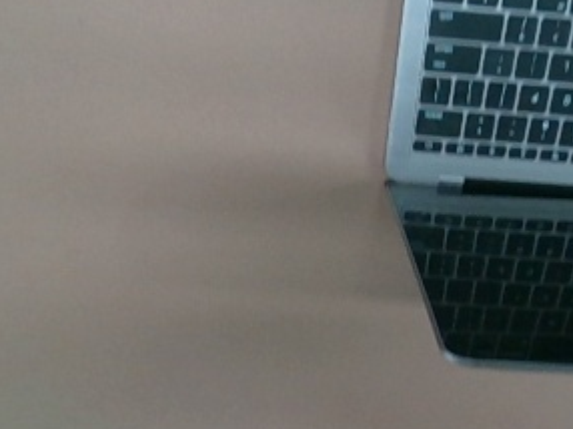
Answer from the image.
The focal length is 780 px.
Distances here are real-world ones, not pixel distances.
Operator: distance point (47,393) and point (405,25)
Tell me briefly.
Robot: The estimated distance from point (405,25) to point (47,393) is 13.0 inches.
Operator: Point (259,413) is it farther from camera than point (405,25)? Yes or no?
Robot: yes
Operator: What distance separates point (405,281) from the camera? Tell me briefly.
Robot: Measured from the camera, point (405,281) is 19.3 inches away.
Operator: Distance of point (65,191) relative to point (539,49)? Answer in a sentence.
Robot: The actual distance between point (539,49) and point (65,191) is close to 11.3 inches.
Operator: How far apart, point to point, are point (217,271) and point (259,413)? Answer in a sentence.
Robot: A string stretched from point (217,271) to point (259,413) would measure 4.3 inches.
Operator: What's the camera's distance to point (539,49)? Answer in a sentence.
Robot: From the viewpoint of this photo, point (539,49) is 17.3 inches away.
